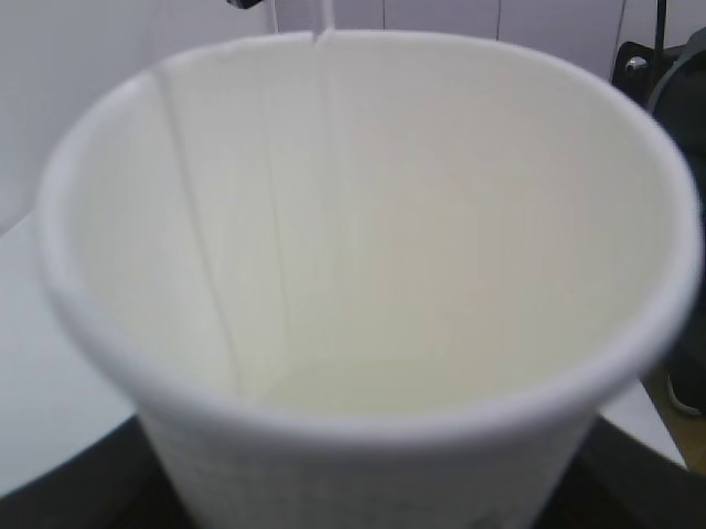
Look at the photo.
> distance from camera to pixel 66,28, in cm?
Roughly 61 centimetres from the viewpoint.
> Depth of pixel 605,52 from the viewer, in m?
The depth is 1.10 metres.
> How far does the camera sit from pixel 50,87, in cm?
The camera is 60 centimetres from pixel 50,87.
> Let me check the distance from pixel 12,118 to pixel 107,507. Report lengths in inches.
Just about 24 inches.
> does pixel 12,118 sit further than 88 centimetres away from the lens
no
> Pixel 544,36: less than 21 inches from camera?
no
